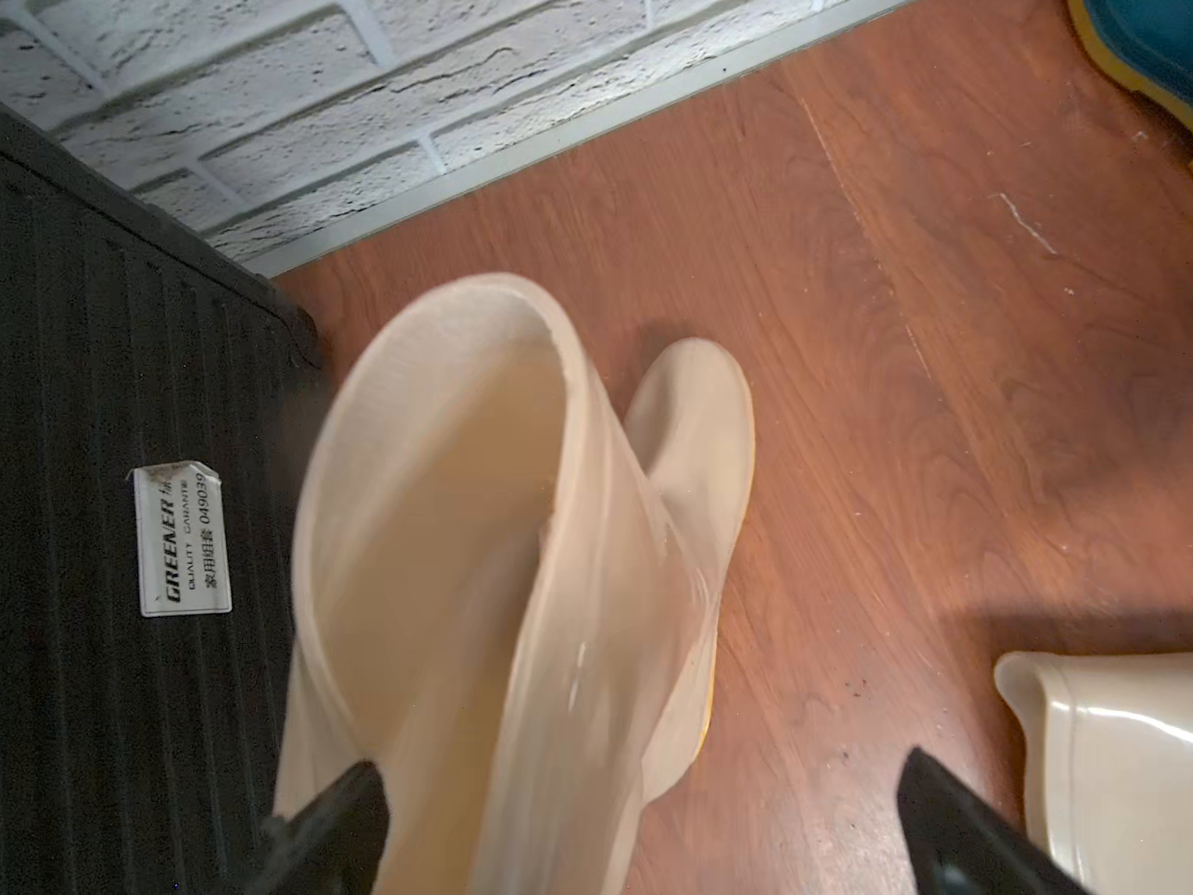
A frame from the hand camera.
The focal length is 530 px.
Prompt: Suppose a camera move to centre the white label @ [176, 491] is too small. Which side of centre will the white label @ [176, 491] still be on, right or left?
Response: left

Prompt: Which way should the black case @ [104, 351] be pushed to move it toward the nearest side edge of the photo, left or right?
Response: left

